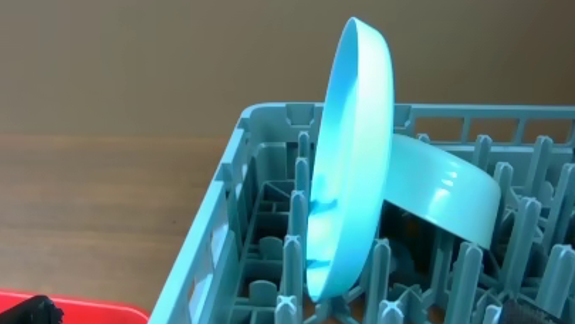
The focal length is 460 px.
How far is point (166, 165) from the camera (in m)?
0.580
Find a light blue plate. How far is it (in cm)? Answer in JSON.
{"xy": [357, 121], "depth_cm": 22.6}
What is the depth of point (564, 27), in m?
0.538
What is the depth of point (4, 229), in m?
0.461
